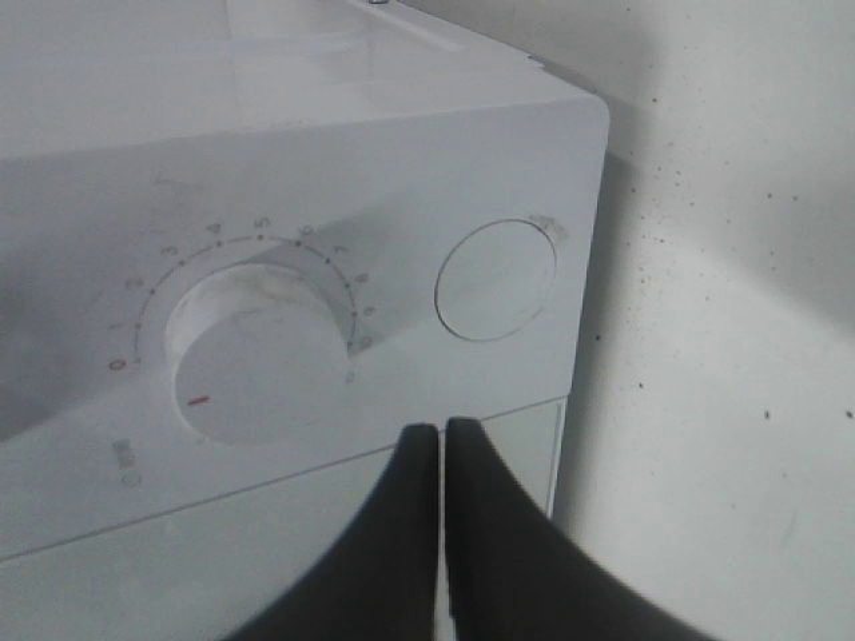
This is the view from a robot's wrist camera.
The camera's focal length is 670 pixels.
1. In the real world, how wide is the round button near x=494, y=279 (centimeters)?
About 3.3 cm across.
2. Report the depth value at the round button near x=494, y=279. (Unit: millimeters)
That's 163 mm.
